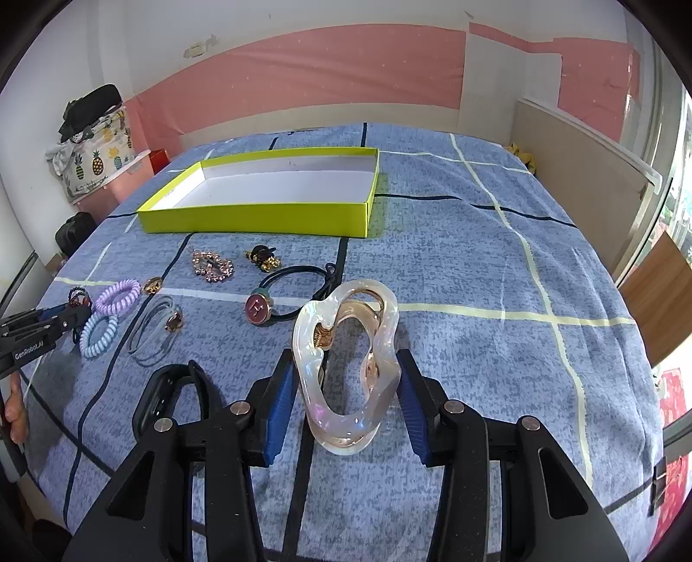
Q: camera to the surface at column 539, row 330 distance pls
A: 5.9 inches
Q: Which would the camera see as farther away: the surface at column 158, row 337 or the surface at column 398, row 365?
A: the surface at column 158, row 337
Q: Say how far the surface at column 259, row 352 is from the surface at column 158, row 337.
A: 3.4 inches
Q: From the camera's point of view, which is nearer: the surface at column 259, row 352 or the surface at column 352, row 428?
A: the surface at column 352, row 428
Q: What is the distance between the camera and the surface at column 383, row 275?
A: 7.6 inches
Q: Q: distance between the surface at column 539, row 330 and the surface at column 398, row 365?
A: 4.9 inches
Q: What's the camera's distance to the surface at column 279, row 349?
A: 6.0 inches
